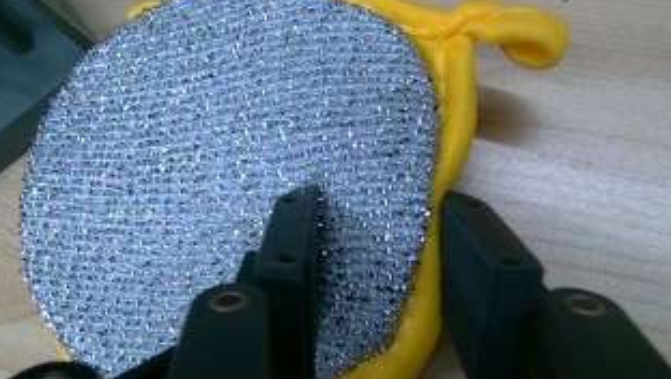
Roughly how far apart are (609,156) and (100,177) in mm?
123

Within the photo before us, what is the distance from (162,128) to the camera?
0.110m

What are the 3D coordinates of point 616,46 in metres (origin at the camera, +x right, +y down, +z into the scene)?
(0.072, -0.037, 0.121)

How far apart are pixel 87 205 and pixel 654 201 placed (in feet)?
0.437

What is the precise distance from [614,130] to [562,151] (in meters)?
0.013

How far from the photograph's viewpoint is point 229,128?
10.5 centimetres

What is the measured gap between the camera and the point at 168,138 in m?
0.109

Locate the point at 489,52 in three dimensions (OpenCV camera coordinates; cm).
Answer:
(4.2, -3.7, 12.9)

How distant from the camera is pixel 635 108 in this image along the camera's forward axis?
0.115m

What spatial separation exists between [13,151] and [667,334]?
195mm

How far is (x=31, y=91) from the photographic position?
0.149 meters

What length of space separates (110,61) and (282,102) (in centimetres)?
4.9

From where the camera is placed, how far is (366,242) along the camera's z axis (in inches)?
3.59

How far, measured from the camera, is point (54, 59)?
150 mm

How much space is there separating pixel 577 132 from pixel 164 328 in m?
0.106

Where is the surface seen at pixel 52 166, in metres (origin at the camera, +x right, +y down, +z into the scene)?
(-0.069, -0.005, 0.115)

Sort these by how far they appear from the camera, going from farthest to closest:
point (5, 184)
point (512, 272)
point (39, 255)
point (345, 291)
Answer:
1. point (5, 184)
2. point (39, 255)
3. point (345, 291)
4. point (512, 272)

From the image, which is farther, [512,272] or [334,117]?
[334,117]

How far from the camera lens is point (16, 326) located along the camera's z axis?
144 millimetres

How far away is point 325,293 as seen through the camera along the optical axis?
0.086m

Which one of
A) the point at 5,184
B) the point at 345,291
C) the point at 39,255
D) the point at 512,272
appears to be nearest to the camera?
the point at 512,272

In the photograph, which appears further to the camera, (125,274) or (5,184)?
(5,184)

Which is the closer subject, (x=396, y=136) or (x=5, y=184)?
(x=396, y=136)
